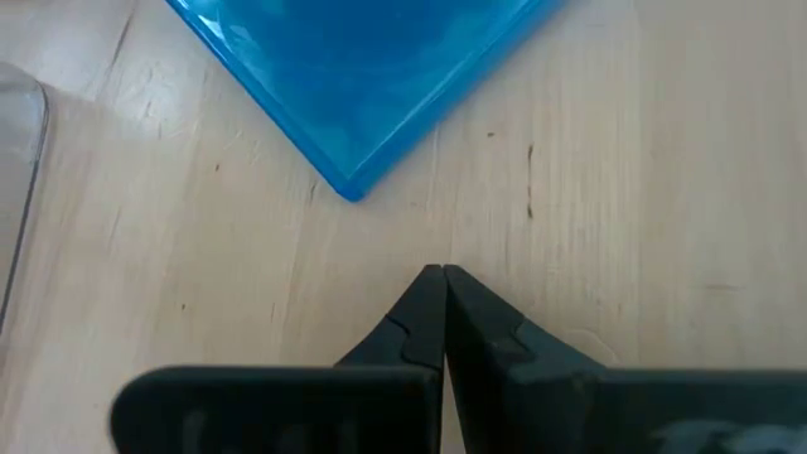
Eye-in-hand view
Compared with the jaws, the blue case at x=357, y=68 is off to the left.
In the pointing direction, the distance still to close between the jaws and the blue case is 2.3 centimetres.
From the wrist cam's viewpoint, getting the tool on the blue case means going up.
